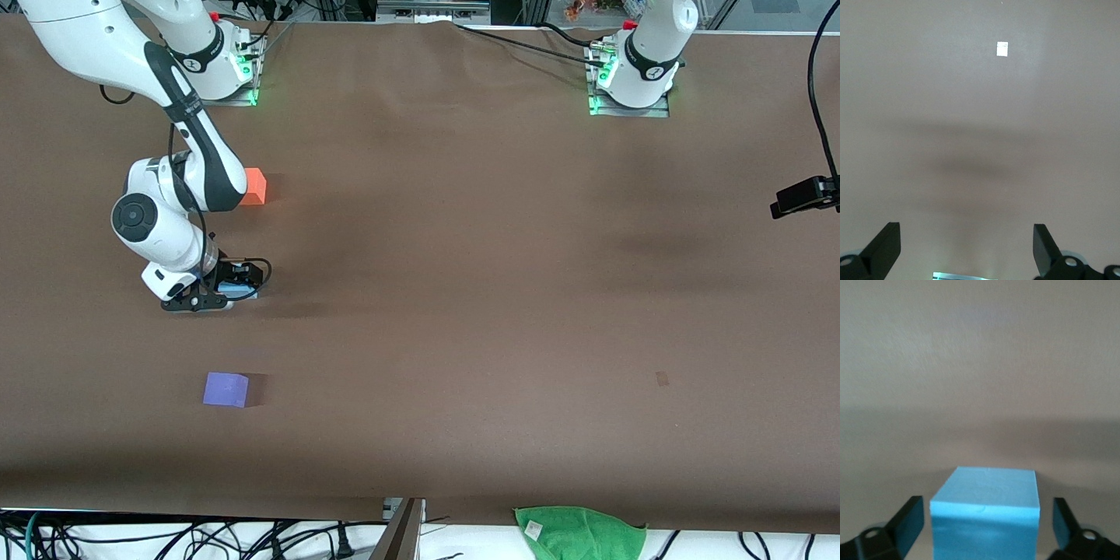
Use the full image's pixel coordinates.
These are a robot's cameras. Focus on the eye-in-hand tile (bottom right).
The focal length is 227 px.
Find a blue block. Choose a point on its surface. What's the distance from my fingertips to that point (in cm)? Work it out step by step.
Where the fingertips would meet: pixel (990, 502), depth: about 16.4 cm
Blue block: pixel (986, 513), depth: about 12.2 cm
Ahead = object depth - fingertip depth = 12.2 - 16.4 = -4.2 cm
Right of the fingertips: about 0.0 cm
Down from the fingertips: about -0.9 cm
Distance = sqrt(ahead^2 + right^2 + down^2) = sqrt((-4.2)^2 + 0.0^2 + (-0.9)^2) = 4.3 cm
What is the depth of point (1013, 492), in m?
0.141
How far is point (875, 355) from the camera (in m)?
0.173
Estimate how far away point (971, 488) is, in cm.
14.4
